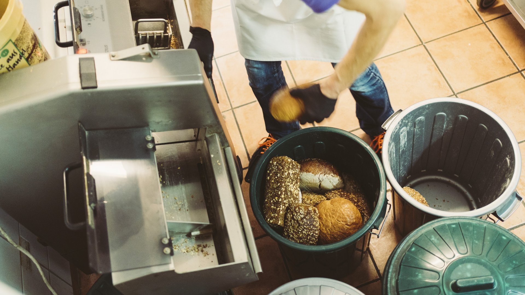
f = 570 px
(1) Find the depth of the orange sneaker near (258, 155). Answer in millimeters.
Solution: 2219
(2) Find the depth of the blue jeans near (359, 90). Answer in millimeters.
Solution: 2059
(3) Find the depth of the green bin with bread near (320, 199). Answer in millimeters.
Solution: 1985
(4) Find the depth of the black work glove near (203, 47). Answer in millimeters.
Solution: 1888
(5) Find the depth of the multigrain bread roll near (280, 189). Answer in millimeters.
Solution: 1871
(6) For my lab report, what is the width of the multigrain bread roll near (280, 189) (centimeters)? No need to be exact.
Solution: 12
